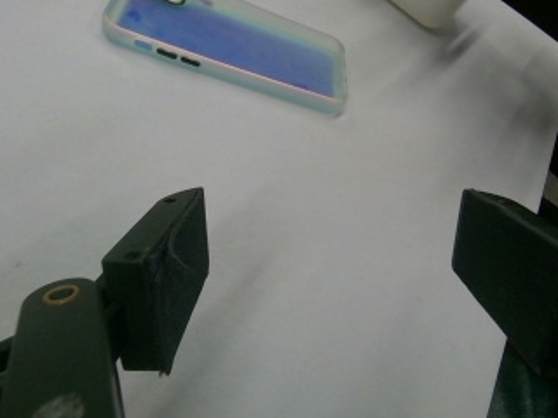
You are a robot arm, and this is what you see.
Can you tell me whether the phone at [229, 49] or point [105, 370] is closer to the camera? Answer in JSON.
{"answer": "point [105, 370]"}

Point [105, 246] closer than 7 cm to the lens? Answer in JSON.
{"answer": false}

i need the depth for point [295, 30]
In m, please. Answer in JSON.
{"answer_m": 0.278}

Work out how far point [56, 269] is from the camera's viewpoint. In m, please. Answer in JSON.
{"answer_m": 0.142}

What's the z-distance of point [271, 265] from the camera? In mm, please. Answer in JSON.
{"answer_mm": 173}

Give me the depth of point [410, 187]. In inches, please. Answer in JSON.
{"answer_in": 9.2}

